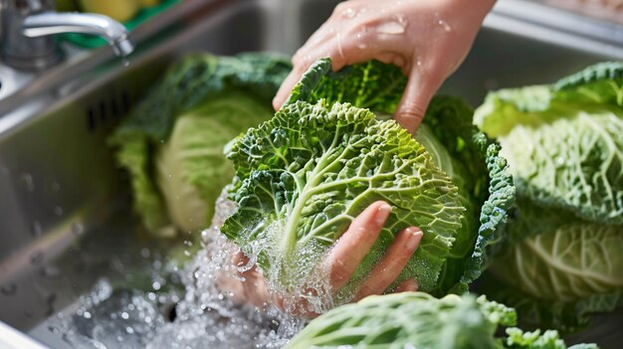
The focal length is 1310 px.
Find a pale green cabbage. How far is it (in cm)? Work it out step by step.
Location: (192, 135)
Endpoints: (140, 217), (248, 54)
Size in pixels = sqrt((248 - 140)**2 + (217 - 54)**2) = 196 px
Actual size ~ 20.3 cm
Distance = focal length * actual size / size in pixels = 1310 * 20.3 / 196 = 135.7 cm
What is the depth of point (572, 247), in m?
1.221
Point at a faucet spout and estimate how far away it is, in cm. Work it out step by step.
Location: (80, 26)
Endpoints: (24, 19), (128, 36)
Size in pixels = sqrt((128 - 24)**2 + (36 - 19)**2) = 105 px
Actual size ~ 10.3 cm
Distance = focal length * actual size / size in pixels = 1310 * 10.3 / 105 = 128.5 cm
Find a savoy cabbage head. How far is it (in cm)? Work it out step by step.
Location: (361, 172)
Endpoints: (234, 166), (513, 194)
Size in pixels = sqrt((513 - 234)**2 + (194 - 166)**2) = 280 px
Actual size ~ 22.3 cm
Distance = focal length * actual size / size in pixels = 1310 * 22.3 / 280 = 104.3 cm
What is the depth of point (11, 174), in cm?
130.4
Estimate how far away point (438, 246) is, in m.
1.023
